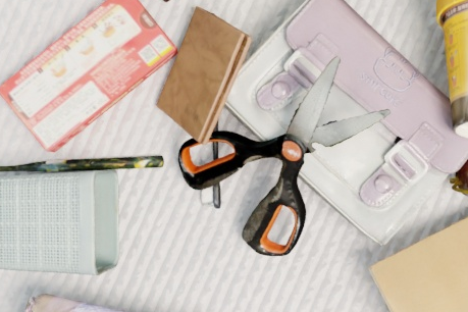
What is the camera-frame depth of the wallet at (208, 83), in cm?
81.4
